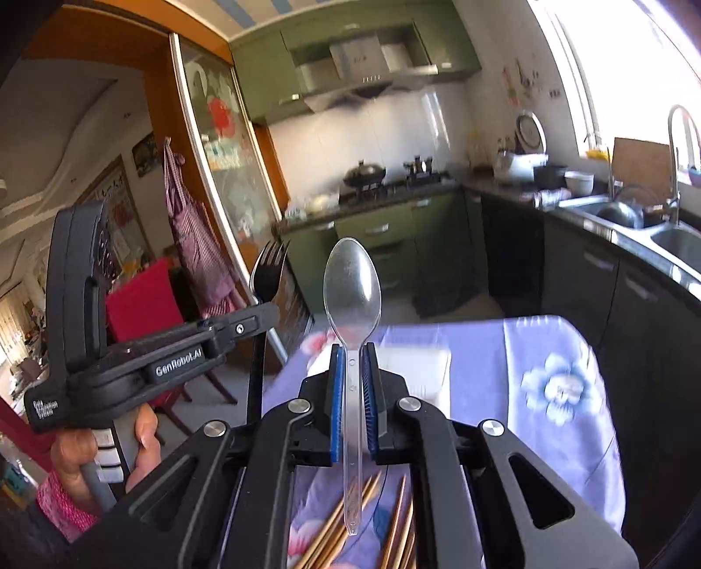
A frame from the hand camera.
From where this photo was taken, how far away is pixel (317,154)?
about 2.03 m

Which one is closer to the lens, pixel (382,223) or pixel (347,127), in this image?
pixel (382,223)

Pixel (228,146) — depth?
about 1.33 m

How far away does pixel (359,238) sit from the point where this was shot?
about 1.66 m

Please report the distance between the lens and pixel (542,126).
about 1.09 m

